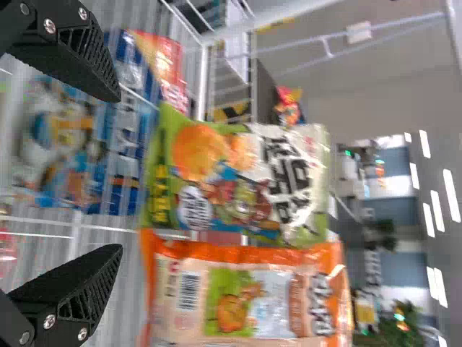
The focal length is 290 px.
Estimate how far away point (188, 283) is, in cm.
28.8
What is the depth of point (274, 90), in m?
1.436
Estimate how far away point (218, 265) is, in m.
0.297
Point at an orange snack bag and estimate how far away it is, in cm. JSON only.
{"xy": [215, 296], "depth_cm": 28.5}
